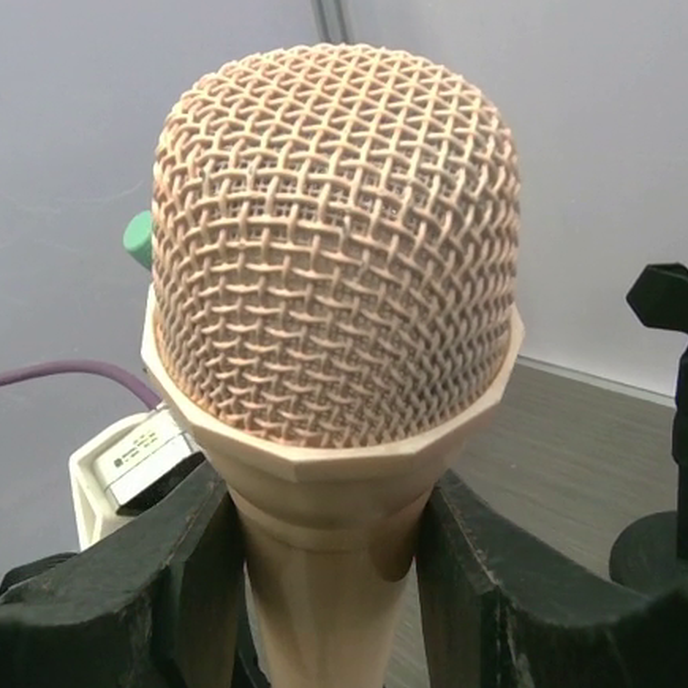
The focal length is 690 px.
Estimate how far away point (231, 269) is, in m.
0.084
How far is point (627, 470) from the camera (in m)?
0.613
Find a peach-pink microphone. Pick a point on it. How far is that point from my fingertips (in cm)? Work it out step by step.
Where the fingertips would meet: at (330, 471), depth ~ 14.9 cm
Peach-pink microphone: at (331, 332), depth ~ 8.5 cm
Ahead = object depth - fingertip depth = 8.5 - 14.9 = -6.4 cm
Right of the fingertips ~ 0.1 cm
Down from the fingertips ~ -2.5 cm
Total distance = sqrt(ahead**2 + right**2 + down**2) = sqrt((-6.4)**2 + 0.1**2 + (-2.5)**2) = 6.9 cm
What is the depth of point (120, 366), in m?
0.750
